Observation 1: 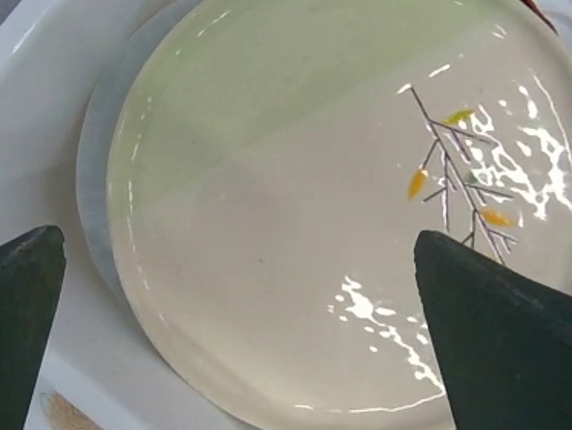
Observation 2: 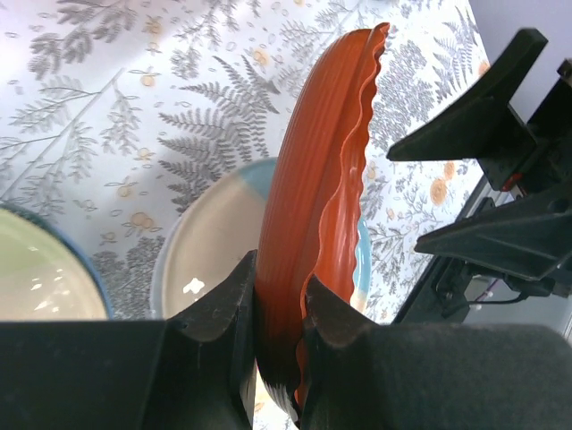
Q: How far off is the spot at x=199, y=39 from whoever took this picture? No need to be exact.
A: 292 mm
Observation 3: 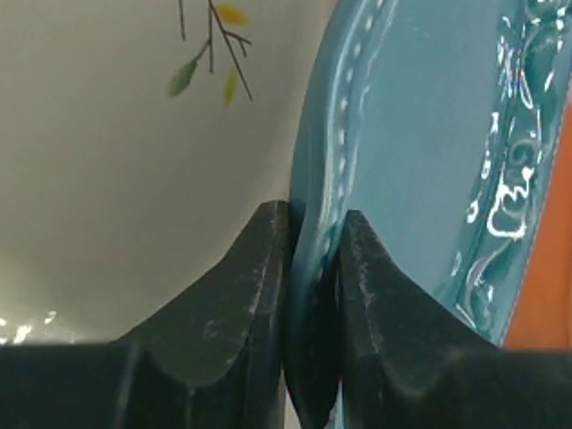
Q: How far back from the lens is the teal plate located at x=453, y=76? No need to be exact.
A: 193 mm
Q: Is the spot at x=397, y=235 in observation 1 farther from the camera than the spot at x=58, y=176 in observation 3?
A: yes
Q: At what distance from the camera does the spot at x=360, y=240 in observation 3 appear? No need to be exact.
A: 122 mm
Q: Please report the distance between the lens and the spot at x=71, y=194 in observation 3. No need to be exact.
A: 183 mm
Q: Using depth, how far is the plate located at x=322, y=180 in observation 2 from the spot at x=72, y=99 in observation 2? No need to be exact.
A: 228 mm
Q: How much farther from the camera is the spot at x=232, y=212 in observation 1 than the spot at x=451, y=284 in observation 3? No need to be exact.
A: 34 mm
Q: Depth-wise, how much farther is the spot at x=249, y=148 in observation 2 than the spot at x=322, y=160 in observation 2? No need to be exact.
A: 227 mm
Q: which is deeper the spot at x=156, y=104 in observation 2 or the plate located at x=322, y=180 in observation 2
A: the spot at x=156, y=104 in observation 2
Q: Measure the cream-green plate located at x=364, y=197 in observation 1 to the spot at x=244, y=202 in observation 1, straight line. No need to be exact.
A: 51 mm
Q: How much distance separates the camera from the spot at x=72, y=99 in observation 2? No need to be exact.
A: 245 mm
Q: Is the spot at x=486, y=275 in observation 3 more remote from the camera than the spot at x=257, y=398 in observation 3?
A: yes
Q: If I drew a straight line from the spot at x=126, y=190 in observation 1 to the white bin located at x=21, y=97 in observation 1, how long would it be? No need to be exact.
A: 58 mm
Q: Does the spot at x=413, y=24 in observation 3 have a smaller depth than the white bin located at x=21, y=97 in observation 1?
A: yes
